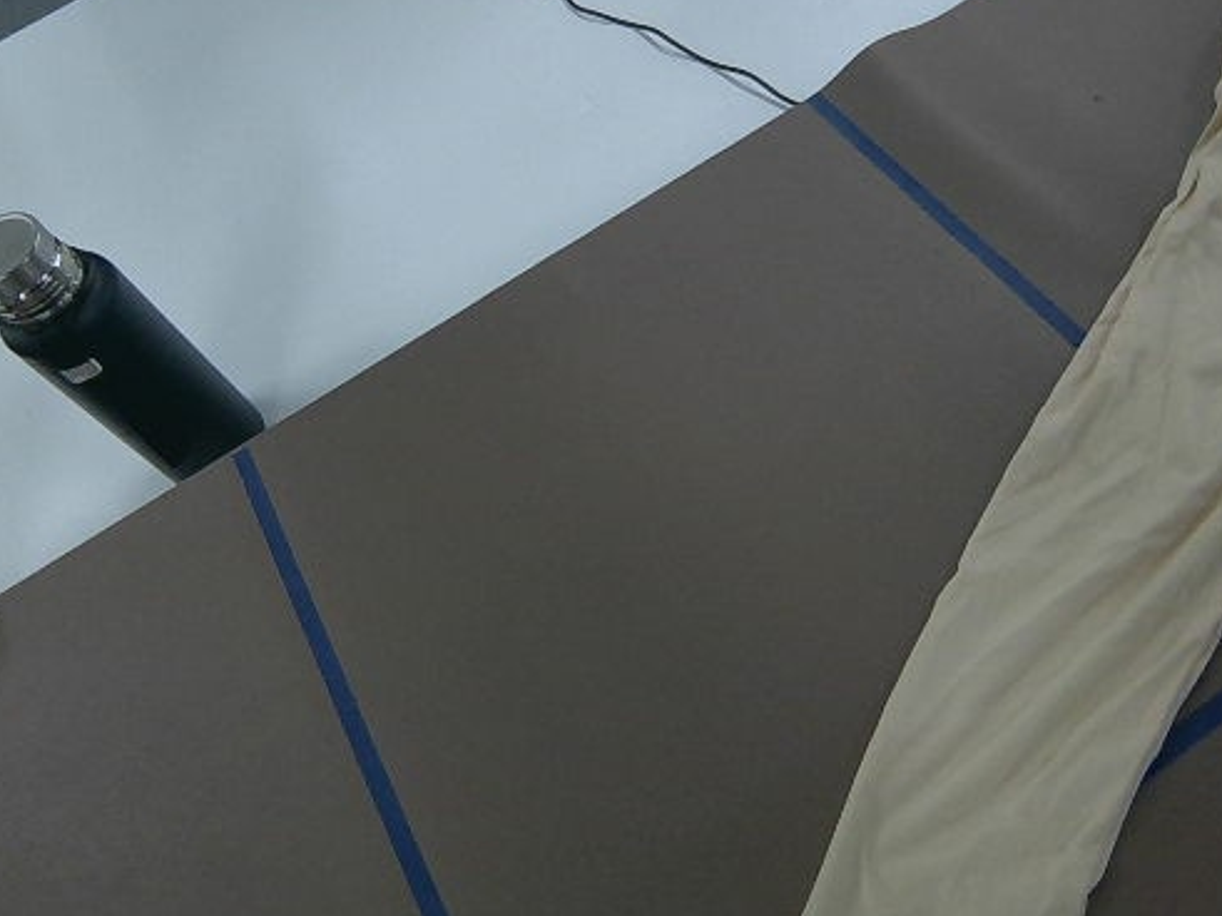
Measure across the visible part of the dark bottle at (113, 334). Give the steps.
True size ~ 6.6 cm
Opposite edges: (60, 388), (146, 302)
Apparent size = sqrt((146 - 60)**2 + (388 - 302)**2) = 122 px
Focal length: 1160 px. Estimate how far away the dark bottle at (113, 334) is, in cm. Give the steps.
Distance = focal length * true size / apparent size = 1160 * 6.6 / 122 = 62.8 cm
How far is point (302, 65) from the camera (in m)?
1.010
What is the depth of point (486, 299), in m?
0.683
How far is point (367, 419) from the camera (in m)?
0.652
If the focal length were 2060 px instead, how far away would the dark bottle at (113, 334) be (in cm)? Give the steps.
Distance = focal length * true size / apparent size = 2060 * 6.6 / 122 = 111.4 cm
